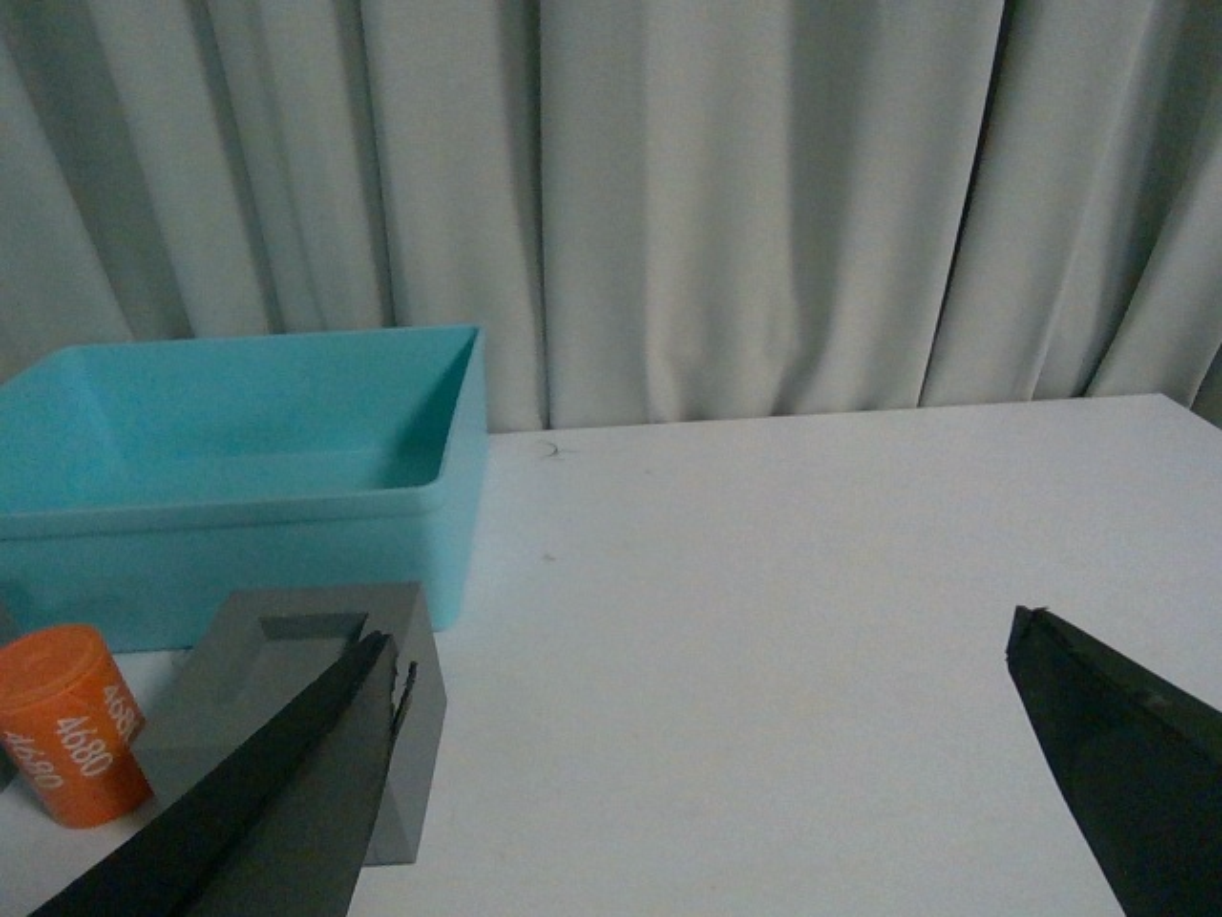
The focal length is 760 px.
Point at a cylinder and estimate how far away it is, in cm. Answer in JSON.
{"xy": [69, 723], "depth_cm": 30.6}
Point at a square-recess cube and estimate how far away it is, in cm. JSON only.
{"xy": [235, 694], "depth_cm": 30.3}
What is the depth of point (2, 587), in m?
0.393
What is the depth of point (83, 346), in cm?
55.9
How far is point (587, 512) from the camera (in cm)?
53.7
